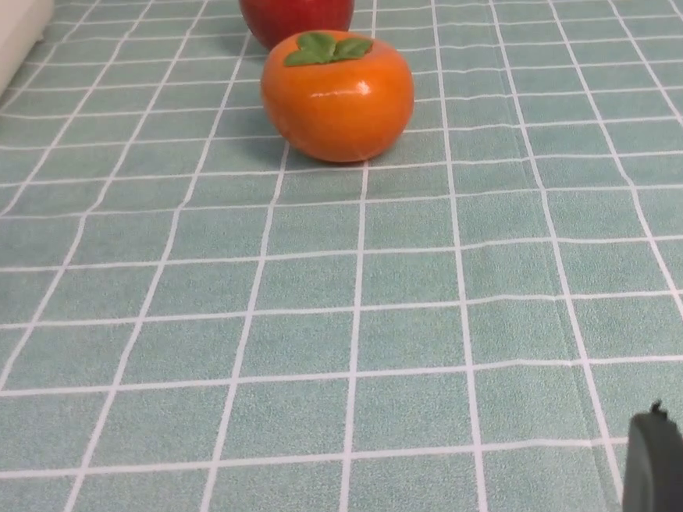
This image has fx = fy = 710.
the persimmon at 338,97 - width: 8.9cm
